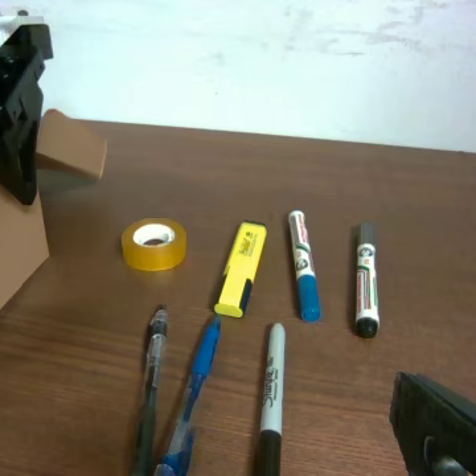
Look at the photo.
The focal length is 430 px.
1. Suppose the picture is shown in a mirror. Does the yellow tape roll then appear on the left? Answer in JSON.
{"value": "no"}
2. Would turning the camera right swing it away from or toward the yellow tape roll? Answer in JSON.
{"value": "away from"}
